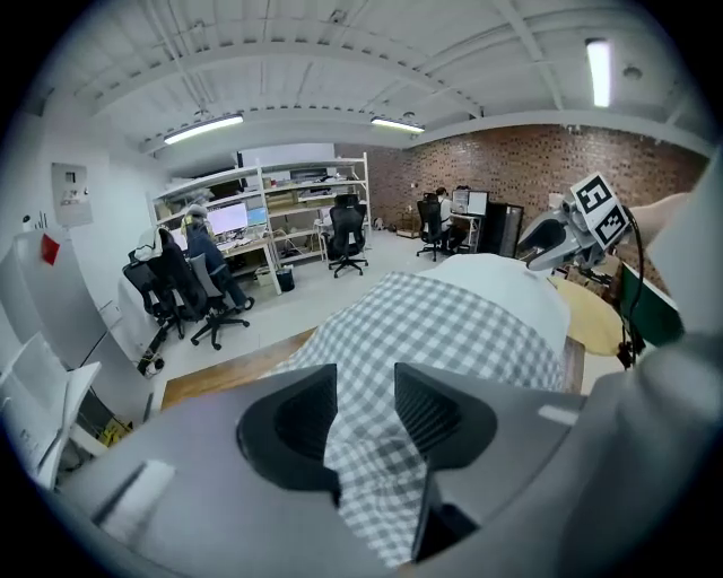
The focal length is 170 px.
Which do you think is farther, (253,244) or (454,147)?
(454,147)

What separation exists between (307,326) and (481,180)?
3525mm

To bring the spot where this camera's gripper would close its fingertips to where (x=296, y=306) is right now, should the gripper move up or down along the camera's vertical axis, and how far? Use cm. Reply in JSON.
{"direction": "down", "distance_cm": 24.8}

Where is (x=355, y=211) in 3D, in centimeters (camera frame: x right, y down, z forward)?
(-11.5, -85.3, 209.2)

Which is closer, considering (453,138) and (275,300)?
(275,300)

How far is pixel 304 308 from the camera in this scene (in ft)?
5.73

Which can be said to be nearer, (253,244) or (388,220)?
(253,244)

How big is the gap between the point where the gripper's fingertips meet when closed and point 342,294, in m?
1.88

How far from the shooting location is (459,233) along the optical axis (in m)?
2.61

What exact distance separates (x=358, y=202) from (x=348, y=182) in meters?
1.04

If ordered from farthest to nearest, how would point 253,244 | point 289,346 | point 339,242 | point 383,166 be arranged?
point 383,166 > point 339,242 > point 253,244 > point 289,346

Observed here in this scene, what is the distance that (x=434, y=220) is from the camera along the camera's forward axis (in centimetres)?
242.2

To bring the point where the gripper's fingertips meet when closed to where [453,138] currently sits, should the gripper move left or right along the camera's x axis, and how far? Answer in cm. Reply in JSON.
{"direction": "right", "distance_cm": 175.6}

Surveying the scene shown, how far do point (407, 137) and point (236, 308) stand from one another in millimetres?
4764

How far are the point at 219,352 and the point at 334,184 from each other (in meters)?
2.98

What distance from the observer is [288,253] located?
2.94 meters

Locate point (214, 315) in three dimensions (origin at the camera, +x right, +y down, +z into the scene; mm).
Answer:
(-1513, 370, 1388)

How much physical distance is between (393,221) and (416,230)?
93.6 centimetres

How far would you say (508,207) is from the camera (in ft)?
6.56

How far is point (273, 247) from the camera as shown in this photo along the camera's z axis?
102.52 inches

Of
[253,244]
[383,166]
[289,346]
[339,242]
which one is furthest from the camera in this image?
[383,166]

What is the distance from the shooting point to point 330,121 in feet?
8.08

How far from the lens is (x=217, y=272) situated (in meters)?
1.26

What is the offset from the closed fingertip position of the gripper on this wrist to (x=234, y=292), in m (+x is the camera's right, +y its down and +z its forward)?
(-1.439, 0.102, 1.520)

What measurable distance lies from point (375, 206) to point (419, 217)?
187.9 centimetres

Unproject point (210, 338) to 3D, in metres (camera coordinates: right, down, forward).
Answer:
(-1.551, 0.600, 1.342)

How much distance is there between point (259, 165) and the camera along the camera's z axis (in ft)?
6.79
